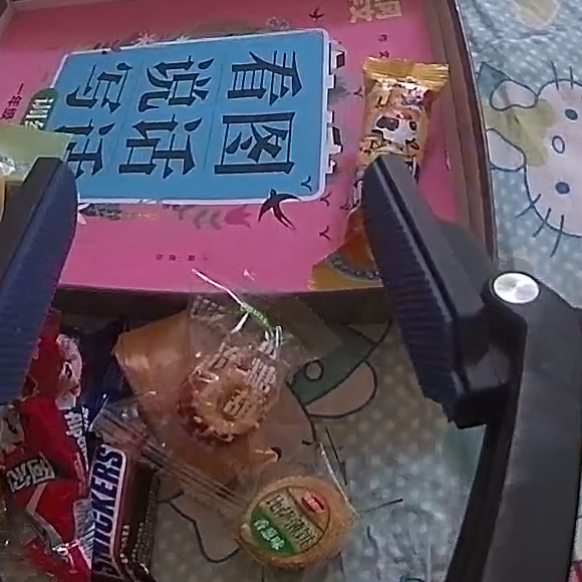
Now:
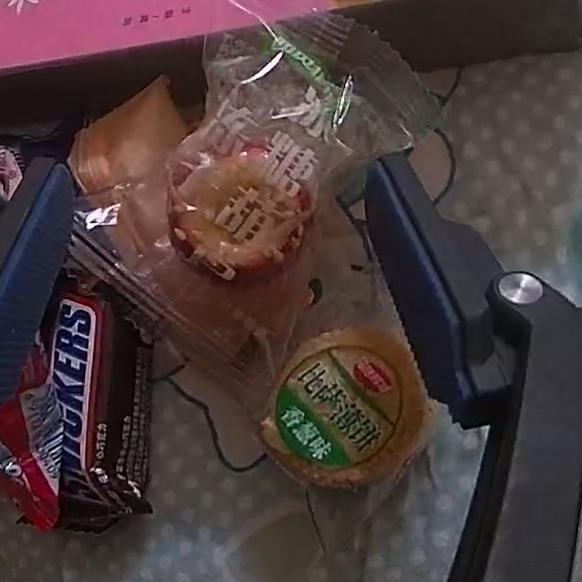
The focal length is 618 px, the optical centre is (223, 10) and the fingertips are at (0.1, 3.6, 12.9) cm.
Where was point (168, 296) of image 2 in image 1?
[178, 452]
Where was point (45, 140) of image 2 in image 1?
[94, 334]
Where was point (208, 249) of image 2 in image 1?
[216, 425]
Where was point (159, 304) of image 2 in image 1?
[170, 456]
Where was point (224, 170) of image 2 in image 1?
[226, 380]
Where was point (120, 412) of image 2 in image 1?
[137, 520]
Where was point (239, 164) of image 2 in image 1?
[235, 376]
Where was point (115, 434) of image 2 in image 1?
[133, 533]
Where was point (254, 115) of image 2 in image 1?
[241, 350]
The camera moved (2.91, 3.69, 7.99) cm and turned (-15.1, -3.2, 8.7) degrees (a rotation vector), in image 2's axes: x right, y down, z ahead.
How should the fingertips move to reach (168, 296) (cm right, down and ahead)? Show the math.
Match in image 1: (178, 452)
Lens distortion: too large to triangulate
Estimated depth ~ 12.9 cm
Right of the camera ~ -1.3 cm
Down from the camera ~ 6.5 cm
From the fingertips = (right, down, depth) - fingertips = (-1.3, 6.5, 12.9) - (0.1, 3.6, 12.9) = (-1.4, 2.9, 0.0) cm
Would closing now pinch that exact spot? no
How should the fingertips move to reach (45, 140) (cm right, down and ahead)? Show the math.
Match in image 1: (94, 334)
Lens distortion: significant, but it mostly cancels in the depth
With the camera's turn undone = (94, 334) rotated by (15.1, 3.2, -8.7) degrees = (174, 158)
Disparity in x = 174 - 45 = 129 px
Pixels from centre = 174 - 223 = -49 px
Depth = (focal length * move right - pixels from centre * move ahead) / disparity = (618 * 2.91 - (-49) * 7.99) / 129 = (1798.38 - (-391.51)) / 129 = 2189.89 / 129 = 17.0 cm
Right of the camera ~ -5.1 cm
Down from the camera ~ 3.8 cm
From the fingertips = (right, down, depth) - fingertips = (-5.1, 3.8, 17.0) - (0.1, 3.6, 12.9) = (-5.2, 0.2, 4.1) cm
Would closing now pinch that exact spot? no
